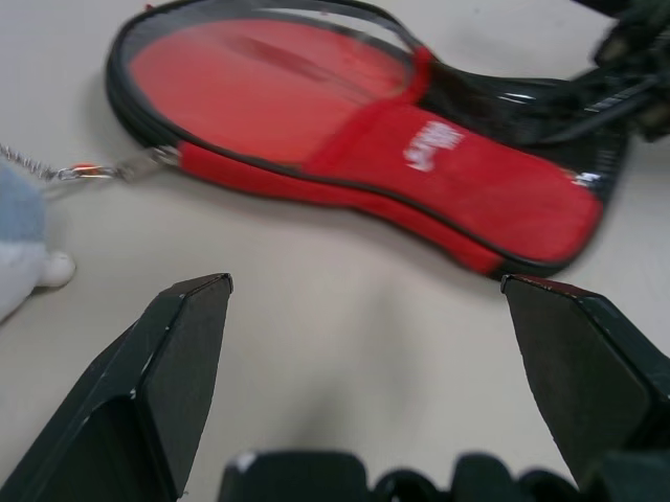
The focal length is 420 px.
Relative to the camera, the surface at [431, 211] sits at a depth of 16.8 cm.
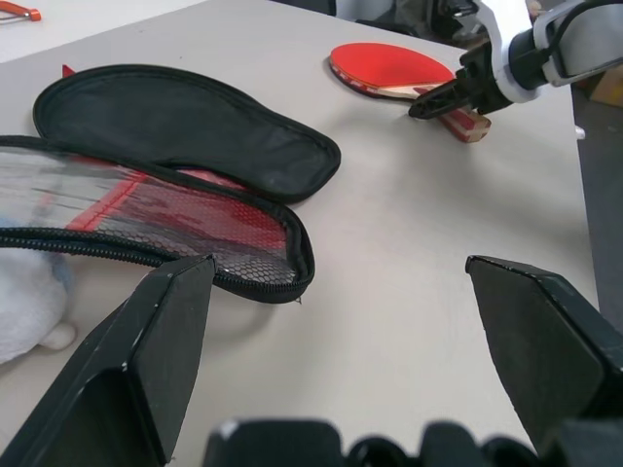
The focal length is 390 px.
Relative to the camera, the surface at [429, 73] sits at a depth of 48.7 cm.
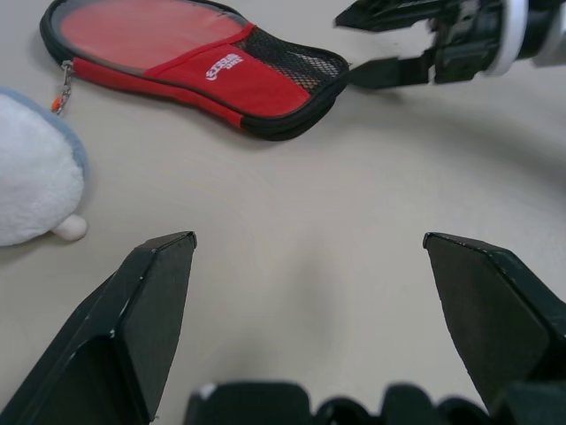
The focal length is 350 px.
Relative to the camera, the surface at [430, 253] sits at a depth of 10.3 cm.
